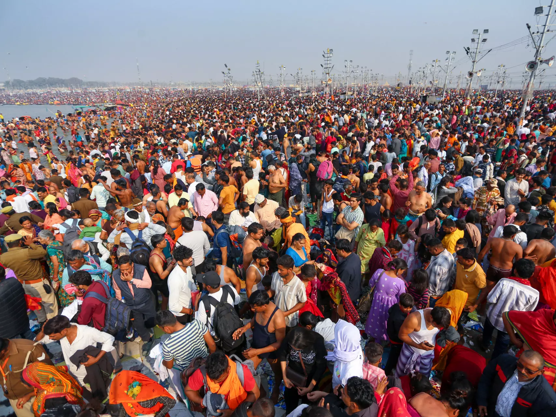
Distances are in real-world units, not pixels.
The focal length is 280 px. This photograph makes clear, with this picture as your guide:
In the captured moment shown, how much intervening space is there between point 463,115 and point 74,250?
21.2m

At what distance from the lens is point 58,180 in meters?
8.29

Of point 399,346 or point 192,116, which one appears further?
point 192,116

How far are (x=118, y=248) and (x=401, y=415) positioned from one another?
164 inches

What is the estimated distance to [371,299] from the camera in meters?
3.64

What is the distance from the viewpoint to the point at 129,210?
4.94m

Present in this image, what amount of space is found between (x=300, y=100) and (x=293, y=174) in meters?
32.8

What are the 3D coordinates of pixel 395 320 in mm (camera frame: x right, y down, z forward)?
(1254, 1197, 3001)

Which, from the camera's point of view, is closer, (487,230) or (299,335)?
(299,335)

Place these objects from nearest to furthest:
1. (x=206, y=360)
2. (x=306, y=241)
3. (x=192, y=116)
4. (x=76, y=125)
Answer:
(x=206, y=360) < (x=306, y=241) < (x=192, y=116) < (x=76, y=125)

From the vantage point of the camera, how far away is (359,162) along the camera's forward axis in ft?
25.8

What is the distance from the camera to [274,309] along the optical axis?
9.46 ft

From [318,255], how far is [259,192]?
3.50 metres

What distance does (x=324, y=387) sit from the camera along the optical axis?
2943 millimetres

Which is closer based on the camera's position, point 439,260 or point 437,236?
point 439,260

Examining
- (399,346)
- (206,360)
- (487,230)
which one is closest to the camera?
(206,360)

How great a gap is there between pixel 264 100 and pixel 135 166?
35988 millimetres

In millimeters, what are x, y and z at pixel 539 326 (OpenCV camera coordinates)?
(2380, 1075, 2513)

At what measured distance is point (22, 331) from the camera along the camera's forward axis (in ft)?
12.9

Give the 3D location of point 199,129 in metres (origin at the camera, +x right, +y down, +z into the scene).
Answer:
(-3.94, -3.95, 14.43)

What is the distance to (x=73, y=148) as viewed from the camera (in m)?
19.9

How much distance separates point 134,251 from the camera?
161 inches

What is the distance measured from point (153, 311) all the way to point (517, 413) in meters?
4.00
